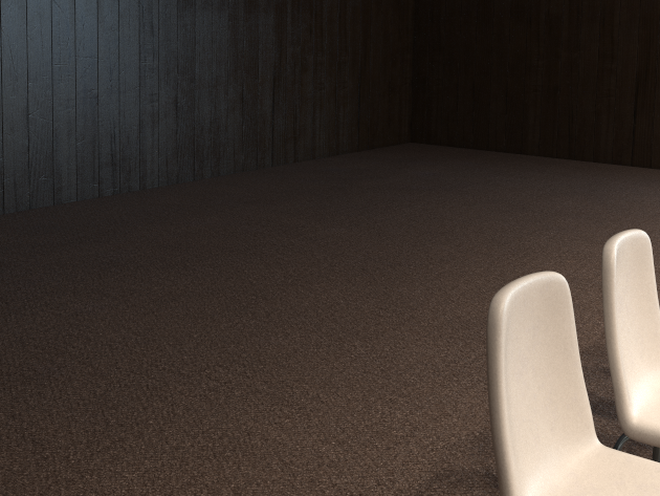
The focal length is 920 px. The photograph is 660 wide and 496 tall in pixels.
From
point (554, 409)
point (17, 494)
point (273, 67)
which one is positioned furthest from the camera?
point (273, 67)

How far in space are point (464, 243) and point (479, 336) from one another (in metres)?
1.84

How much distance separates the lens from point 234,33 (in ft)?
27.7

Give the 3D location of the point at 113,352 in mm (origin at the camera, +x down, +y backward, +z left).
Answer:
(444, -4143, 935)

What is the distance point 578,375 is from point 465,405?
146cm

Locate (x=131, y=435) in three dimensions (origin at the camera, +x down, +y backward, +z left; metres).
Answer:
(0.64, -3.36, 0.69)

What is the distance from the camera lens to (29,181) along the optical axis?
6988mm

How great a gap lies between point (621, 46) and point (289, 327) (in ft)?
21.2

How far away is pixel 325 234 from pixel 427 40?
522cm

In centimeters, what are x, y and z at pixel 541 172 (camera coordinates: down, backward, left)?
(-76, -916, -213)

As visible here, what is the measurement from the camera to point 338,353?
4.15 metres

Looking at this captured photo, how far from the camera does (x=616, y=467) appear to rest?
6.98 feet

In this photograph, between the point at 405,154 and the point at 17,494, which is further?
the point at 405,154

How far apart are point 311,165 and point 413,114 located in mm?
2311

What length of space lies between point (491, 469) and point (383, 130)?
790cm

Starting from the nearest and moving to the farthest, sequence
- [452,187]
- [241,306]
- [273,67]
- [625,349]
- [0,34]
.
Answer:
[625,349], [241,306], [0,34], [452,187], [273,67]

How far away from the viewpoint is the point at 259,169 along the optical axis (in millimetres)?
9049

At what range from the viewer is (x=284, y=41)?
904 centimetres

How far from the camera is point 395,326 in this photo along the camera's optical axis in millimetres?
4508

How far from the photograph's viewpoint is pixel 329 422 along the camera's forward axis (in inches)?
137

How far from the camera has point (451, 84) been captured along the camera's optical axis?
35.4ft

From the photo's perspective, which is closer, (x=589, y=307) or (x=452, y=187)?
(x=589, y=307)
